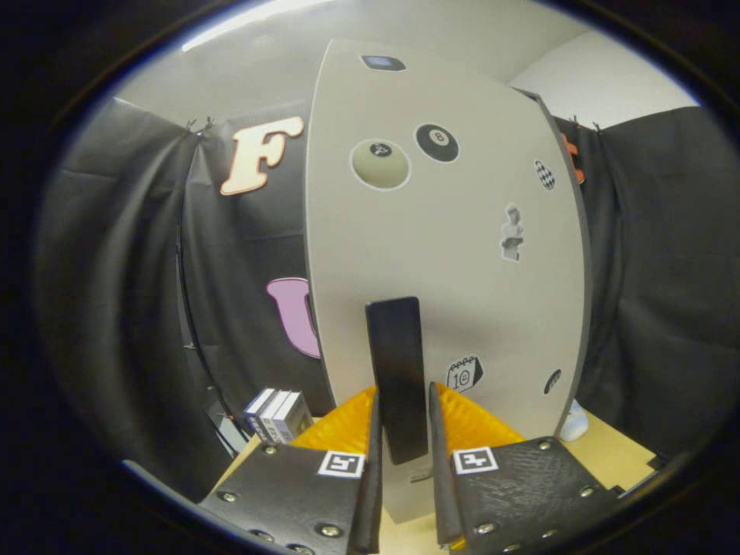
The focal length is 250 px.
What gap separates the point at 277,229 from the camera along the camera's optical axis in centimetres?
70.3

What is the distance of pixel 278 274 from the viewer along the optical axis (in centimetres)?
70.8

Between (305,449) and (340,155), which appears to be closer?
(305,449)

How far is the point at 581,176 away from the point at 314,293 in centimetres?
115.0

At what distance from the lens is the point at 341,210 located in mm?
156

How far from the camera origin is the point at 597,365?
74.4 cm

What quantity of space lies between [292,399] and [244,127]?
3.387ft

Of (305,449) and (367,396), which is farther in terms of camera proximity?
(367,396)

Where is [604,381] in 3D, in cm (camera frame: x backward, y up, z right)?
(-72.2, -58.5, 112.4)

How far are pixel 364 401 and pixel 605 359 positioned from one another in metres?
1.311

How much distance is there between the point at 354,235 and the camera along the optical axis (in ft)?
0.522

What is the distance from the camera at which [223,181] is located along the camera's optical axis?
0.695 metres

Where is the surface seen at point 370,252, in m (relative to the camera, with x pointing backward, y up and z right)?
(-0.162, 0.019, 0.000)

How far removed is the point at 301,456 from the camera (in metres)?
0.067

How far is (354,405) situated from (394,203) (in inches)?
5.89

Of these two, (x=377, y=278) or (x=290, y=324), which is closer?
(x=377, y=278)

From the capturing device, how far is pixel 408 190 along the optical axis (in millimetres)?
172
